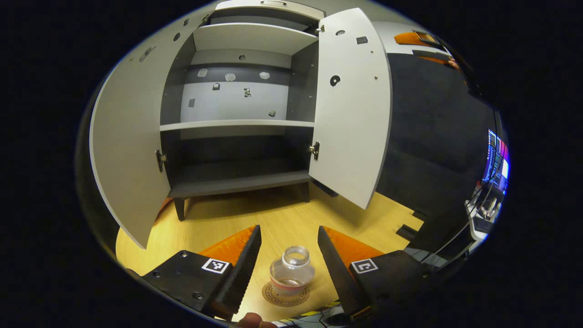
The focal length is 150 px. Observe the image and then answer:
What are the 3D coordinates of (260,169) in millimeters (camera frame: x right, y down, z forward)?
(-103, 13, 486)

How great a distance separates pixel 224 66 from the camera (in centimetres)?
43.3

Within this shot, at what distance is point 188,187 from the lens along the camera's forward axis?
0.324 m

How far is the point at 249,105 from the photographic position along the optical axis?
1.851 ft

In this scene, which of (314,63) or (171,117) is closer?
(171,117)

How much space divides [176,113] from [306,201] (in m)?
0.605

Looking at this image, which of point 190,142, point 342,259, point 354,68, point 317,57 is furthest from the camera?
point 190,142

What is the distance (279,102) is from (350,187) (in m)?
0.522

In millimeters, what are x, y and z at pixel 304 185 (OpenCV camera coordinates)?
(48, 78, 499)

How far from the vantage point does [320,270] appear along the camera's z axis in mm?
241

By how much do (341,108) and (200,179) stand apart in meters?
0.454

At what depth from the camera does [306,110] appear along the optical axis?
481 millimetres

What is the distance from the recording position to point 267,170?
484 millimetres

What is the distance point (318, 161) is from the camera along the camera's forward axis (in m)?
0.420

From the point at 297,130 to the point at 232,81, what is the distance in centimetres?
37.7

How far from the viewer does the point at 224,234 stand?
0.323 meters

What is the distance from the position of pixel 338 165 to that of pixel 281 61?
23.95 inches

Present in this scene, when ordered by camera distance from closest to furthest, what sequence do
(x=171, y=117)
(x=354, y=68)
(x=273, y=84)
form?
(x=354, y=68), (x=171, y=117), (x=273, y=84)

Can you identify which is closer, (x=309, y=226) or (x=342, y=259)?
(x=342, y=259)

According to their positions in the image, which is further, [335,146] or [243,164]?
[243,164]

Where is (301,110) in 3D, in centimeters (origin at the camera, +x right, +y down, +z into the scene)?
(4.1, -24.2, 51.8)

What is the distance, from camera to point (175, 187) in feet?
1.014

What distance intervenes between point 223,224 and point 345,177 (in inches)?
14.39
